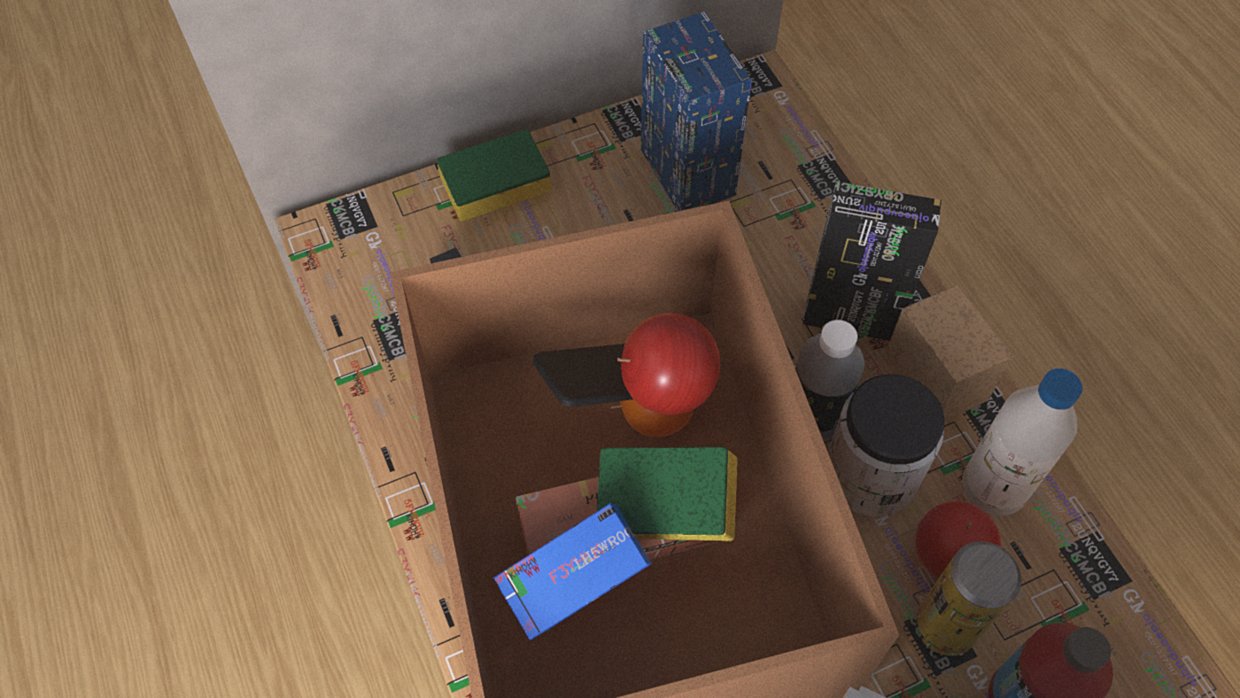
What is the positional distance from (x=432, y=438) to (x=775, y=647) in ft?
1.124

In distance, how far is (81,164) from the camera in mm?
2088

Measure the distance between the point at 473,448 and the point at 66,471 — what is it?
1.005 m

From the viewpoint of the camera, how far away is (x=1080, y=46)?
7.332ft

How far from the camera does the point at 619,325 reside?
1126 mm

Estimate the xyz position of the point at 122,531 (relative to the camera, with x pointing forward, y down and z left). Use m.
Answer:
(1.725, 0.272, 0.744)

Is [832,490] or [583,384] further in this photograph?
[583,384]

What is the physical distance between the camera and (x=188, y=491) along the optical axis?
5.767ft

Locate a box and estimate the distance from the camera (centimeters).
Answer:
(871, 258), 103.2 centimeters

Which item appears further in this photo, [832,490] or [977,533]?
[977,533]

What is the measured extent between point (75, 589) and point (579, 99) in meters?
1.051

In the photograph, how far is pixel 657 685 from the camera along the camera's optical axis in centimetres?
96.2

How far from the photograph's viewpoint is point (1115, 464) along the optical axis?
5.834 ft

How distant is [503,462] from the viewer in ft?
3.500

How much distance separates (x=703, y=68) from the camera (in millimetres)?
1088

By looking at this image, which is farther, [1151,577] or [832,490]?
[1151,577]

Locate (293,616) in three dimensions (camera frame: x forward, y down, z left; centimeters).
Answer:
(165.8, 38.4, 46.9)

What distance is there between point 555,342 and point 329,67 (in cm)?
34.0
